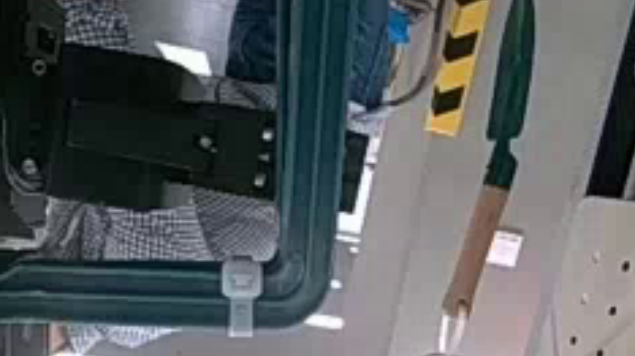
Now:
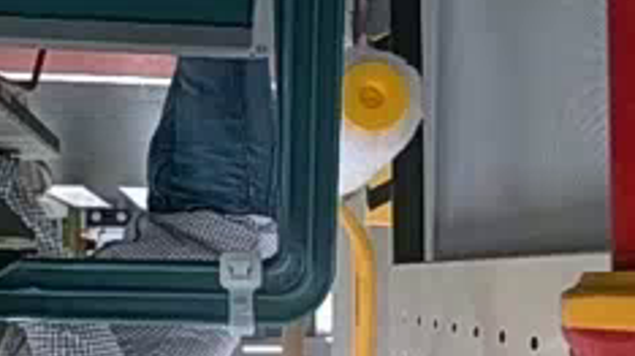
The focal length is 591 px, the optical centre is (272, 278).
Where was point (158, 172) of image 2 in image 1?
[248, 32]
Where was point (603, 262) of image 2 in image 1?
out of view
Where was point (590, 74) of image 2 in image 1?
out of view
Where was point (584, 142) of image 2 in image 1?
out of view
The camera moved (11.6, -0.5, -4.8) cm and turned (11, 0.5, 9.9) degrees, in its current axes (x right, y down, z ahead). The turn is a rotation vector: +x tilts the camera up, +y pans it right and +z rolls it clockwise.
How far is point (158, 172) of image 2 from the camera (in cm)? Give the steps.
Same point in image 1: (248, 32)
Lens distortion: small
Without the rotation = (248, 32) rotated by (-11, -0.5, -9.9) degrees = (214, 164)
Parallax in x = 214 - 158 = 56 px
Pixels from centre = 214 - 272 = -58 px
Depth = (focal length * move right - pixels from centre * move ahead) / parallax = (591 * 11.6 - (-58) * (-4.8)) / 56 = (6855.6 - 278.4) / 56 = 6577.2 / 56 = 117.5 cm
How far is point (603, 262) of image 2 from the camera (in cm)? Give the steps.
Same point in image 1: out of view, so can't triangulate
Estimated depth: about 22.3 cm
